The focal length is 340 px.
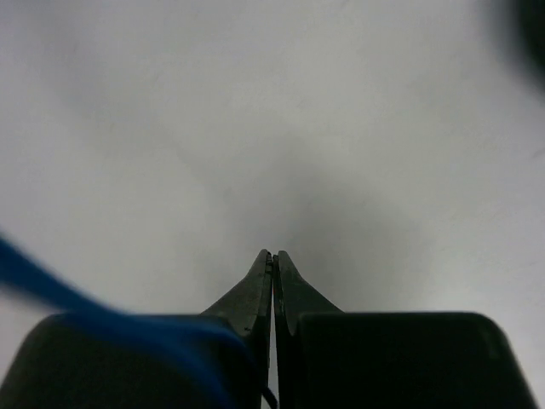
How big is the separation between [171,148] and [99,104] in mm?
78

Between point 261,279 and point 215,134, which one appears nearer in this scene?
point 261,279

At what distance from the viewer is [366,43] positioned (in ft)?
0.641

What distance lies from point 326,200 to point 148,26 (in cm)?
19.2

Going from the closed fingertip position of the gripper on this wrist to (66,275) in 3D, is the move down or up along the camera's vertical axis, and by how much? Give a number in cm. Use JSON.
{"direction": "down", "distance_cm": 2.1}

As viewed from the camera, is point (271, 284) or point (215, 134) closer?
point (271, 284)

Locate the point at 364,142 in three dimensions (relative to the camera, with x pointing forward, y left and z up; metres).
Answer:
(0.182, -0.048, 0.035)

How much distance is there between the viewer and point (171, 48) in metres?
0.237

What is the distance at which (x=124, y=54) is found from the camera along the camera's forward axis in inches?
9.77

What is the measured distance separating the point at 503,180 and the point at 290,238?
10.8cm

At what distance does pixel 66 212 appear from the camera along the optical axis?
228 millimetres

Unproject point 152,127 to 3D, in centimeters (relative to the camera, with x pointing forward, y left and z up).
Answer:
(22.5, 8.4, 5.4)

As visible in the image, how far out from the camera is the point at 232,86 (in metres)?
0.214

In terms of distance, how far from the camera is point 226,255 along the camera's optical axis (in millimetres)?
189

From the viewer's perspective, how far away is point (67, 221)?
226 millimetres

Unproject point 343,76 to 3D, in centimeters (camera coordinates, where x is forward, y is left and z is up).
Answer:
(19.4, -3.9, 7.6)

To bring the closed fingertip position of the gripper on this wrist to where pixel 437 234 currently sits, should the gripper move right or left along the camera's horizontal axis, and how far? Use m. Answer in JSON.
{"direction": "right", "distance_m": 0.080}

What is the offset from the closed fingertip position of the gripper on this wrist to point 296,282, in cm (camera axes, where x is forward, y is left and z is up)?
(-4.5, -0.8, 0.0)

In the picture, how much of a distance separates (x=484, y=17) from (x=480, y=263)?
0.133 metres

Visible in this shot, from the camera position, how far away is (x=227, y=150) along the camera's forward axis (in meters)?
0.204

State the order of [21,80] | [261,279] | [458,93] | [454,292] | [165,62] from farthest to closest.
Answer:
[21,80] → [165,62] → [458,93] → [454,292] → [261,279]

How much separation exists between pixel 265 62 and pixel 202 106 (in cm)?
4.9

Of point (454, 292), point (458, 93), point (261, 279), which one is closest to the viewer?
point (261, 279)

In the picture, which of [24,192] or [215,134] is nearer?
[215,134]

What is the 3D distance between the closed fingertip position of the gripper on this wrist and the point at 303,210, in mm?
43

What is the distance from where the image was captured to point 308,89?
19.9 cm

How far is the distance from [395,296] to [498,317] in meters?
0.044
